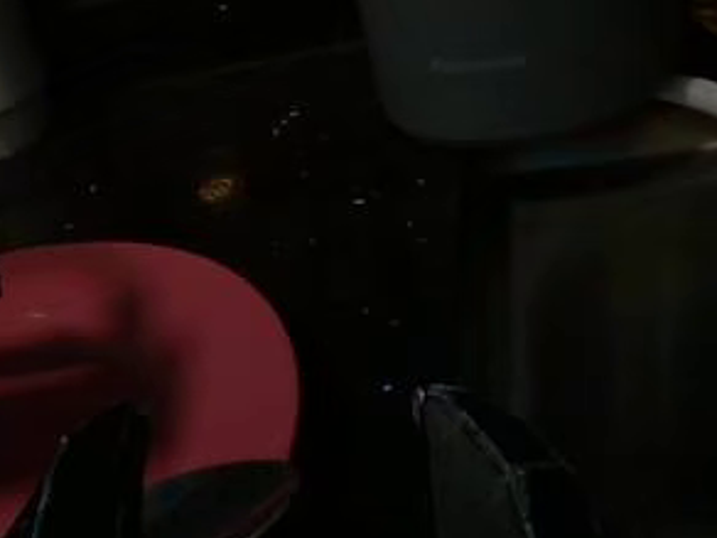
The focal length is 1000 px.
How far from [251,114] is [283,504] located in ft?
0.841

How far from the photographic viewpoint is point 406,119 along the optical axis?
377 millimetres

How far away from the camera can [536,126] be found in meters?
0.356

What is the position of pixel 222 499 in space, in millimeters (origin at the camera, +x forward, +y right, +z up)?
(204, -28, -48)

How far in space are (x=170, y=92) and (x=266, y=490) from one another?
31.6cm

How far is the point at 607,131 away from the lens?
366 mm

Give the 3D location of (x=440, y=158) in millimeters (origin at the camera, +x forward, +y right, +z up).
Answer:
(359, 28, 40)

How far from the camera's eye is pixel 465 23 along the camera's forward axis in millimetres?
342

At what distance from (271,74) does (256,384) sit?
0.261 m

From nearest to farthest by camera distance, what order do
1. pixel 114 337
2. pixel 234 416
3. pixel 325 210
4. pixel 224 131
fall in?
pixel 234 416, pixel 114 337, pixel 325 210, pixel 224 131

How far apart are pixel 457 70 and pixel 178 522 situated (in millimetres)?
208

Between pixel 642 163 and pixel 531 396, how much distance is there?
0.338 ft

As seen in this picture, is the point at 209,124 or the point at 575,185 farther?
the point at 209,124

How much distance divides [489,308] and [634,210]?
83mm

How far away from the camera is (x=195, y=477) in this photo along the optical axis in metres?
0.210

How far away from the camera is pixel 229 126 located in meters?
0.428

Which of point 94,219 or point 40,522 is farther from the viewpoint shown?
point 94,219

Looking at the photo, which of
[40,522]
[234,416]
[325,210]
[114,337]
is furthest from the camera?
[325,210]

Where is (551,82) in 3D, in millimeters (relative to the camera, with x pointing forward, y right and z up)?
(347, 64, 64)

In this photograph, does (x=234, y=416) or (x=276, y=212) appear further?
(x=276, y=212)

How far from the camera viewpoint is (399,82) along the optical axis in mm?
370

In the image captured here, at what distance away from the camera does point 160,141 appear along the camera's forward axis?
428mm

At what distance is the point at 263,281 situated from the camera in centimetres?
31.1
